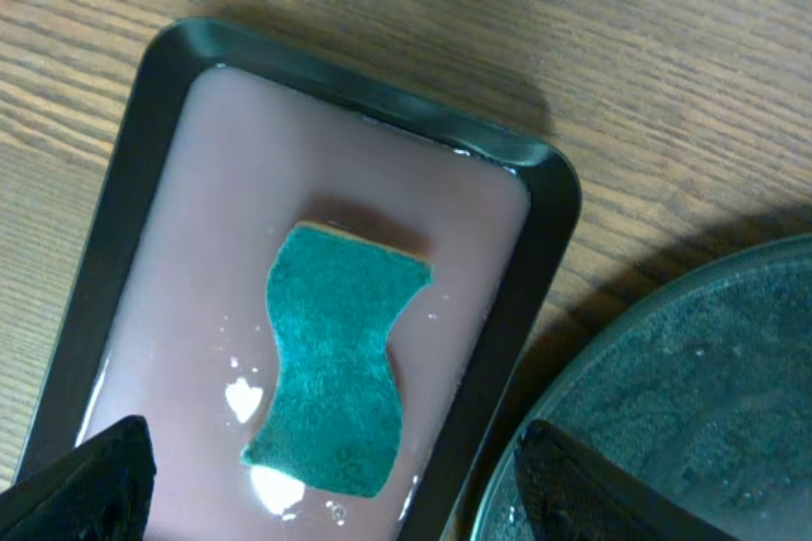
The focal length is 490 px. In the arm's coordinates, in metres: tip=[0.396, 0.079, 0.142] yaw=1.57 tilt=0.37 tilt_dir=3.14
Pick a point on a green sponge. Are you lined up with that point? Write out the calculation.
Green sponge: at (343, 286)
Spot straight below the gripper: (332, 325)
Error right in the picture ~ 0.004 m
Error up in the picture ~ 0.017 m
Picture right, in the arm's axes = (cos(yaw), sin(yaw)) = (cos(1.57), sin(1.57)) = (0.001, 1.000)
Picture up, in the arm's axes = (-sin(yaw), cos(yaw)) = (-1.000, 0.001)
Move = error right * picture right + error up * picture up = 0.004 * (0.001, 1.000) + 0.017 * (-1.000, 0.001) = (-0.017, 0.004) m
Goal = tip + move = (0.396, 0.079) + (-0.017, 0.004) = (0.379, 0.083) m
Length of the move = sqrt((-0.017)**2 + 0.004**2) = 0.017 m
Lined up (within 0.02 m)? 0.017 < 0.02, so yes
